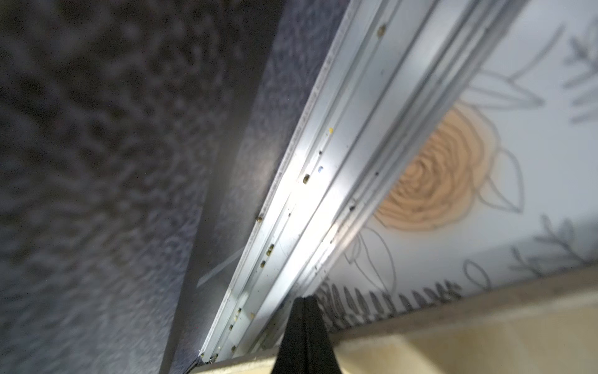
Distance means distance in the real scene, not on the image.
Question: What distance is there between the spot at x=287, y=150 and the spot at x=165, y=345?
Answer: ~16.5 cm

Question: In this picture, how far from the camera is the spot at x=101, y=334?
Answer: ~9.3 cm

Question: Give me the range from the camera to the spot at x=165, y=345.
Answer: ~15.8 cm

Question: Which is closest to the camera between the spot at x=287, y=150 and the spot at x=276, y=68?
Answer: the spot at x=276, y=68

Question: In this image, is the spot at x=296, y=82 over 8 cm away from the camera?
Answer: yes

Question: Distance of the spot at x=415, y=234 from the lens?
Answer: ~6.5 cm

